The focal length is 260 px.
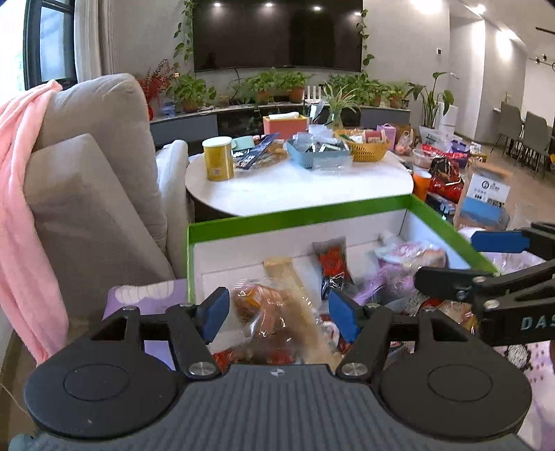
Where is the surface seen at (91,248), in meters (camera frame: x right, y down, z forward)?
(-0.242, 0.021, 0.275)

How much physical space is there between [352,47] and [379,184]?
2151mm

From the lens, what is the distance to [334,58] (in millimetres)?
2048

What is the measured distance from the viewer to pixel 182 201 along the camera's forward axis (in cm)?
63.7

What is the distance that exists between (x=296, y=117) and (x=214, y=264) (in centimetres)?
95.6

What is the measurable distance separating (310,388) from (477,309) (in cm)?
9.6

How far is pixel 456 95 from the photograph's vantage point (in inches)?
110.67

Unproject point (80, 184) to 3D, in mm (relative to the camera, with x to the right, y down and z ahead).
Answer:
(-198, -49, 204)

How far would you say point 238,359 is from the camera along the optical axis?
0.185m

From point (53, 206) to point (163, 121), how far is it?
6.549 ft

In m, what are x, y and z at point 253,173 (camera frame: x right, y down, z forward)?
(-0.072, -0.181, 0.785)

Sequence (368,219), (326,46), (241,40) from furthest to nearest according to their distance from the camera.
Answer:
(326,46), (241,40), (368,219)

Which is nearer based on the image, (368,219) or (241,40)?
(368,219)

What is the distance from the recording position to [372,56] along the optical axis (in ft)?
6.834

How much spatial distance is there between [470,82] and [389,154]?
12.176 ft

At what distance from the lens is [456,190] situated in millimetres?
784

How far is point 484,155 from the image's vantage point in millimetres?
2235

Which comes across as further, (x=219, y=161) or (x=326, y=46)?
(x=326, y=46)

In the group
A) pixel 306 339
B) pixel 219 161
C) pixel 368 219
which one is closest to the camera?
pixel 306 339

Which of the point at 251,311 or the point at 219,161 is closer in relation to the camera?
the point at 251,311

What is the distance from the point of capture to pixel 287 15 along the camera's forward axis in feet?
5.617

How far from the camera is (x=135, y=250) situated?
1.140ft

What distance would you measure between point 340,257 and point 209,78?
7.323 feet
